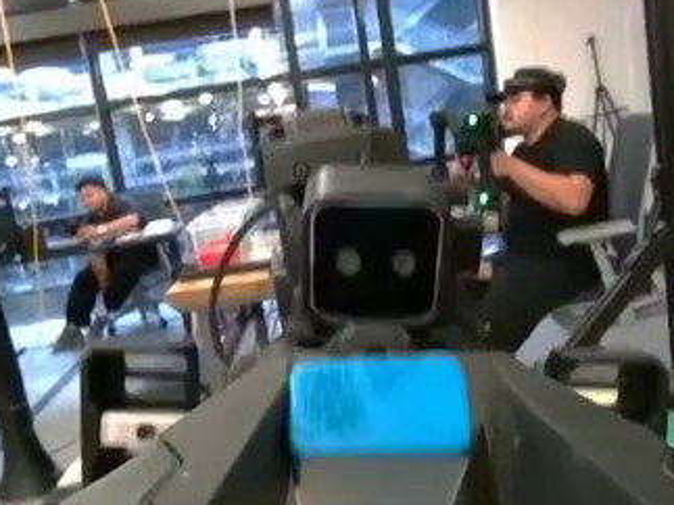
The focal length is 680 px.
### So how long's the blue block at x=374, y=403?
approx. 0.9 inches

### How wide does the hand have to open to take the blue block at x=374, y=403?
approx. 0.5 inches

